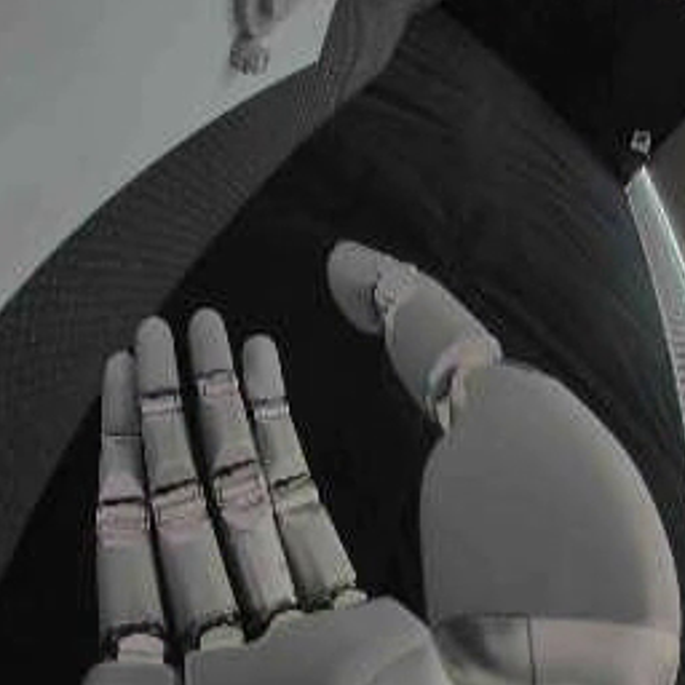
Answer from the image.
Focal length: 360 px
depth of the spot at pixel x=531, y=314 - 112.5 cm
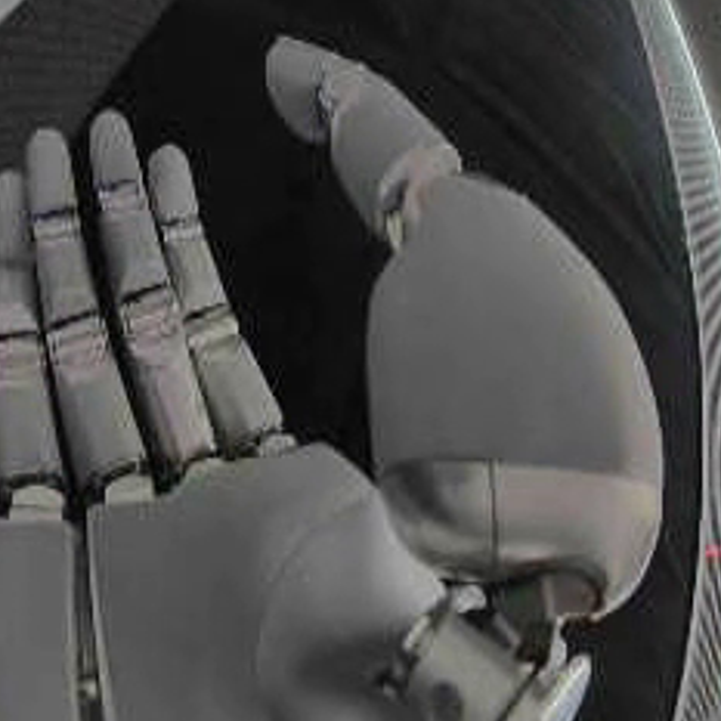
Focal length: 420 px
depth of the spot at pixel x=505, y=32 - 114.5 cm
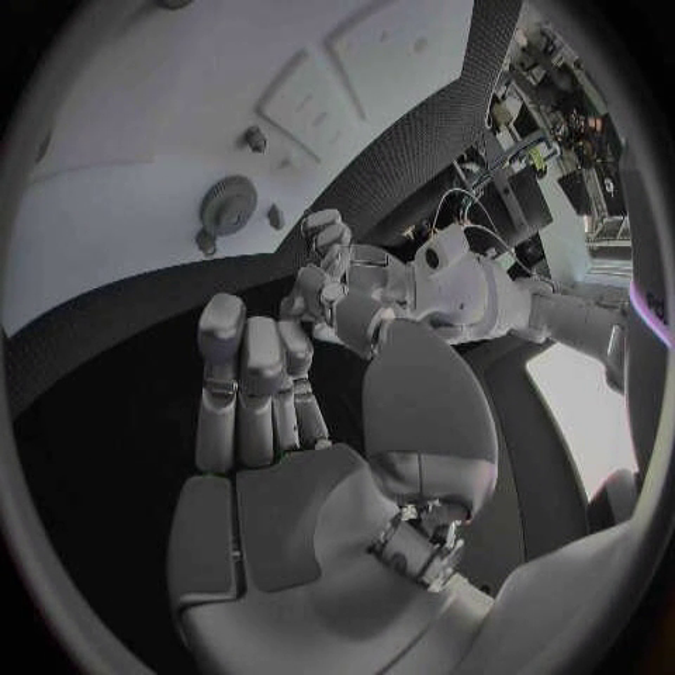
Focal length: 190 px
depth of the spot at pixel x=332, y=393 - 107.2 cm
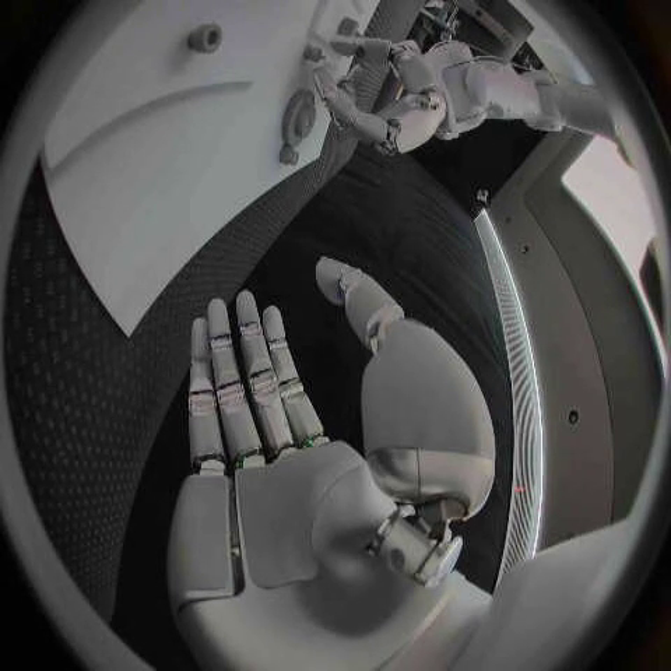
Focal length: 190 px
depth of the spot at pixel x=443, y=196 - 188.6 cm
